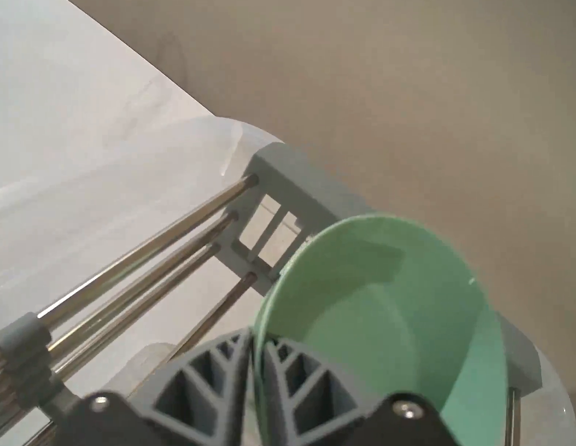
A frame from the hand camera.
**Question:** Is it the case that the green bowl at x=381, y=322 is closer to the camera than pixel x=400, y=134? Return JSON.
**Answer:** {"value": true}

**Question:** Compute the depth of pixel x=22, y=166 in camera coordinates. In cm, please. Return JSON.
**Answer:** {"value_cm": 39.1}

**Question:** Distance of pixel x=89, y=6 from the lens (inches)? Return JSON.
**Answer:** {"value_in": 40.4}

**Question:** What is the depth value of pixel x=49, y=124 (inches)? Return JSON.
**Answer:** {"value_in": 18.1}

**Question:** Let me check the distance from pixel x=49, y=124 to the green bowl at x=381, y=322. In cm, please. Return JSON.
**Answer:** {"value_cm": 50.9}

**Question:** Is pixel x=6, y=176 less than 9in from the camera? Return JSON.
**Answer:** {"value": false}

